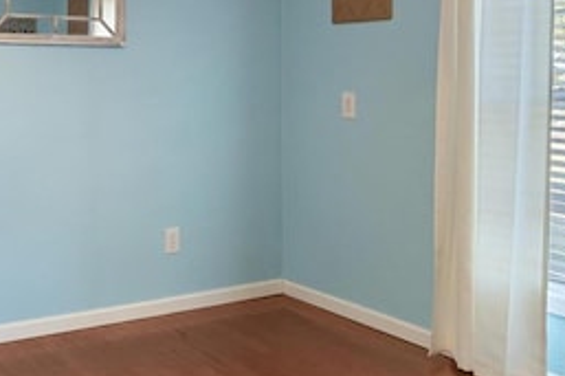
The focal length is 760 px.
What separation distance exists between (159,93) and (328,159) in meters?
0.96

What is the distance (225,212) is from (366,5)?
1321mm

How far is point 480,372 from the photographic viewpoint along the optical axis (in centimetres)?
335

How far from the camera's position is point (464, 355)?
3411 millimetres

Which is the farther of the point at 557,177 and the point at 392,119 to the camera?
the point at 392,119

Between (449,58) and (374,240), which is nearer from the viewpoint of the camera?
(449,58)

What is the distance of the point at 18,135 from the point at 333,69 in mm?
1650

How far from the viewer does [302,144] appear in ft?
14.0

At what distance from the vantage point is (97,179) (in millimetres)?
3678

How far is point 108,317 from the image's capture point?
12.4 ft

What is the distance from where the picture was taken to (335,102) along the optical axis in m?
4.03

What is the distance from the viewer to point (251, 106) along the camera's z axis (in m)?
4.23

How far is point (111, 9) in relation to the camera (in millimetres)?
3587

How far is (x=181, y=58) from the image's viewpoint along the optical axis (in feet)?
12.8

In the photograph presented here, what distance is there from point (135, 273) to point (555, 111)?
206 cm

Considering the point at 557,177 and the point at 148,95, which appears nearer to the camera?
the point at 557,177

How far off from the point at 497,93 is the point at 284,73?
55.7 inches

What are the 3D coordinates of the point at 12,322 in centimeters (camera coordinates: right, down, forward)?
(-125, 63, 348)

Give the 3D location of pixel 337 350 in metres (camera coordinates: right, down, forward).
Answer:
(0.22, 0.71, 3.63)

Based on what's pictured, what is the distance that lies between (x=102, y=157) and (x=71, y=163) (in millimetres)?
170

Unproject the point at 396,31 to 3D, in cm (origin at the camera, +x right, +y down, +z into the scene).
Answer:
(53, -74, 368)
